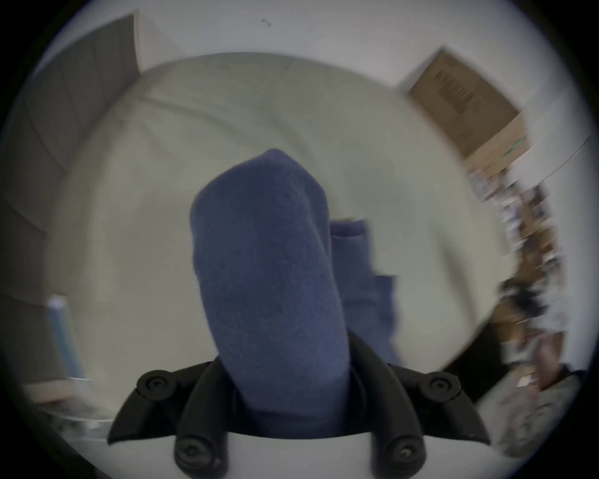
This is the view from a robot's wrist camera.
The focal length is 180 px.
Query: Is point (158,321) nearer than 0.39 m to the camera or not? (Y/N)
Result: Y
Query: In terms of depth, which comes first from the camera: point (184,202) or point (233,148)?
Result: point (184,202)
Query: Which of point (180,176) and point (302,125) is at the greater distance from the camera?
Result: point (302,125)
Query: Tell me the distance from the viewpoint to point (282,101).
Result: approximately 0.343 m
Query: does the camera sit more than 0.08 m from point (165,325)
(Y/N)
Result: Y
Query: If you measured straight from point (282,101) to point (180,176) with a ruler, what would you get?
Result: approximately 0.302 m
